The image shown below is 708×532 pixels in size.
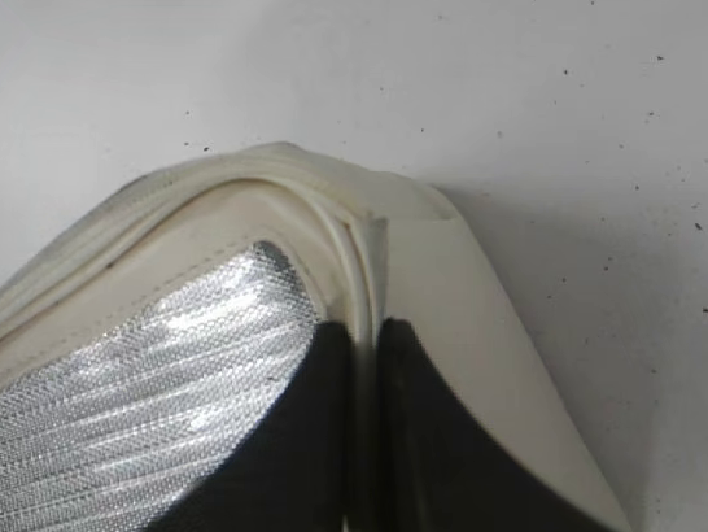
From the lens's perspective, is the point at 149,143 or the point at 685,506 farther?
the point at 149,143

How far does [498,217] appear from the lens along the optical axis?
0.237 m

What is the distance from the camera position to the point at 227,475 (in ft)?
0.243

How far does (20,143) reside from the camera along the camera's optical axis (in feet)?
1.077

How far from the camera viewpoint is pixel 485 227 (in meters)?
0.240

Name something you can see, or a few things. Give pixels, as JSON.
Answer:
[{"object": "mesh", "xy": [151, 383]}]

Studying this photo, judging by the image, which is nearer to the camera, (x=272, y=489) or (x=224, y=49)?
(x=272, y=489)

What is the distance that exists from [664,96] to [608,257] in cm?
5.7

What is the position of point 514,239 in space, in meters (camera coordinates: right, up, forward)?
(0.060, 0.010, 0.235)

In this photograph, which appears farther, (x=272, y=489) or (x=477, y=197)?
(x=477, y=197)

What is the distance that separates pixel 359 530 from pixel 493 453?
0.107 feet

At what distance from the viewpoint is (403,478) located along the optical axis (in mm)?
73

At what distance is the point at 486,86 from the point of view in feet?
0.776

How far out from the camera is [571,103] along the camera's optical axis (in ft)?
0.739

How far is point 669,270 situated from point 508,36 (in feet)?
0.333

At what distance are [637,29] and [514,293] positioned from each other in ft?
0.333

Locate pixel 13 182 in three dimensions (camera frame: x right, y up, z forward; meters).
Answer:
(-0.174, 0.043, 0.331)

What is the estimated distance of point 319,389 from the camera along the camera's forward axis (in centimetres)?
9.3
